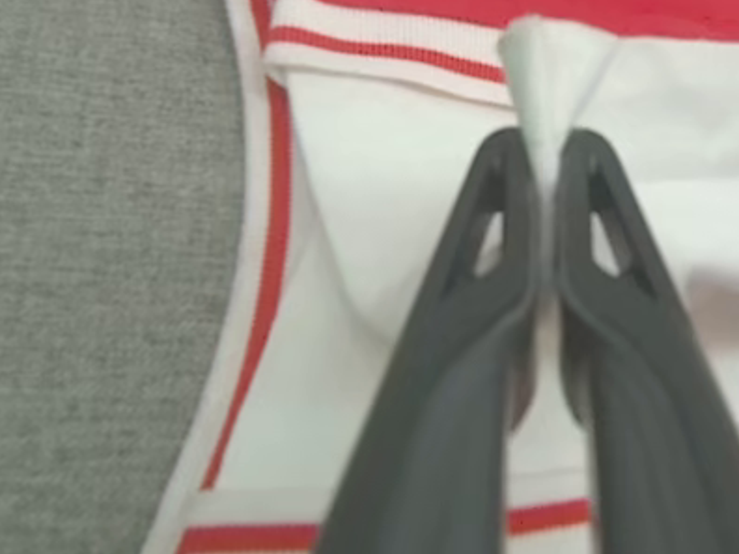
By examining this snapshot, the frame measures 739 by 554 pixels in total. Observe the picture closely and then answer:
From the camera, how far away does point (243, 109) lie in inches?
7.02

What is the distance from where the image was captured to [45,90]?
174mm

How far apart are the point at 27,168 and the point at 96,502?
56 mm

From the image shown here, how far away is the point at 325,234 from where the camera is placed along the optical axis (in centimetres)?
16.6

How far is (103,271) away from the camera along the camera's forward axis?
6.44 inches

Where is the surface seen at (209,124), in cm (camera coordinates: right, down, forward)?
(-2.9, -2.9, 17.6)

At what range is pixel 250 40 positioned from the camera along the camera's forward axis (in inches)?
7.15

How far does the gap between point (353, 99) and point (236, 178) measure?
0.082ft

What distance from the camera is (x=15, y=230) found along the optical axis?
0.537ft

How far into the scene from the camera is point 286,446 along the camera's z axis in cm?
15.2

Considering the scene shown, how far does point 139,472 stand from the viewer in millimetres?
154

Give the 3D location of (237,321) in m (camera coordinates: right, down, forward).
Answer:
(-0.021, 0.007, 0.163)

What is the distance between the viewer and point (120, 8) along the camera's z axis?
18.3 cm

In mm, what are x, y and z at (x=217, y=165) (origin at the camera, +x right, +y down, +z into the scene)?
(-27, -21, 173)

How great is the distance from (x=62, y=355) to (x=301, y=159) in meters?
0.049
